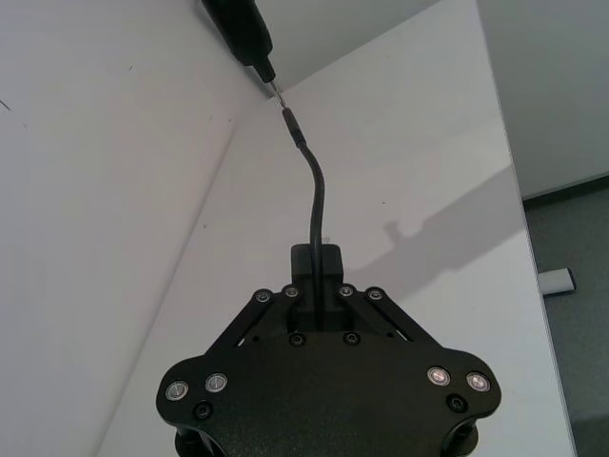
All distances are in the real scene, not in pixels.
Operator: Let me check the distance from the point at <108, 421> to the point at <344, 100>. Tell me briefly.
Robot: About 24.9 in, straight-line.
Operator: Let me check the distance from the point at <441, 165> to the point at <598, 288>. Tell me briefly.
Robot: About 34.8 in, straight-line.
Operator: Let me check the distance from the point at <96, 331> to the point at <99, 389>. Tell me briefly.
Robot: About 3.0 in, straight-line.
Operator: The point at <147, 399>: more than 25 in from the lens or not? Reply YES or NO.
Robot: NO
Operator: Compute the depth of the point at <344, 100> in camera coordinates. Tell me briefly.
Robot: The depth is 27.6 in.
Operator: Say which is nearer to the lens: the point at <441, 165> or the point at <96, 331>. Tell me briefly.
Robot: The point at <441, 165>.
